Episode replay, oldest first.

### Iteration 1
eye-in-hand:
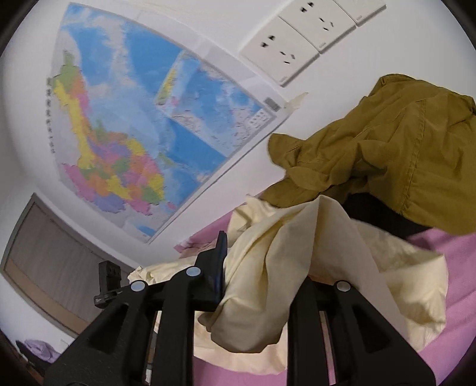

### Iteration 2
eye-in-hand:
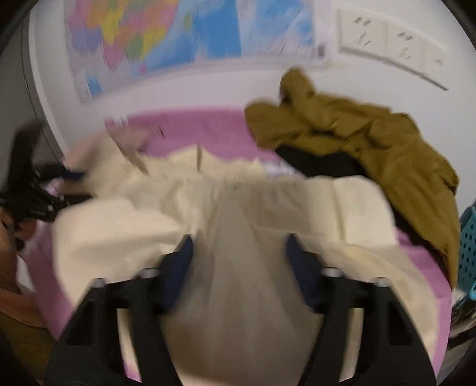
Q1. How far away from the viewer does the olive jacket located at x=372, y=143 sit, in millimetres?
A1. 184

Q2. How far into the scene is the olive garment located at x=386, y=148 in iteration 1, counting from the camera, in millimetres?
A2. 144

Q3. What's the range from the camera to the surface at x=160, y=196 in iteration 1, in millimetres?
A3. 496

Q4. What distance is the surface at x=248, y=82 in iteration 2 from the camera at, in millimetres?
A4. 270

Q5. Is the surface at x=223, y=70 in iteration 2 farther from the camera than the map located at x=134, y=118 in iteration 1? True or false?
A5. False.

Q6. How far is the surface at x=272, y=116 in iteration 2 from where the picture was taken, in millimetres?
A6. 242

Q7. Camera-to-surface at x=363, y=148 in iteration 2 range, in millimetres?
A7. 191

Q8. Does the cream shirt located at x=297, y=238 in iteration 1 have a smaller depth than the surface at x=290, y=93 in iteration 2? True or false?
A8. True.

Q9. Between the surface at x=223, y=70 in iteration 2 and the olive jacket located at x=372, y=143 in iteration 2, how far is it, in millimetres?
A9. 268

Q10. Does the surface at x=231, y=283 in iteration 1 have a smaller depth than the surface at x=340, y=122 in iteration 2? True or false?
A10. True.

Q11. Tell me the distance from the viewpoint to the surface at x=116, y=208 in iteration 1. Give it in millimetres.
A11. 663

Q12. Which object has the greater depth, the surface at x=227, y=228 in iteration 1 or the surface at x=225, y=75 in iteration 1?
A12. surface at x=227, y=228 in iteration 1

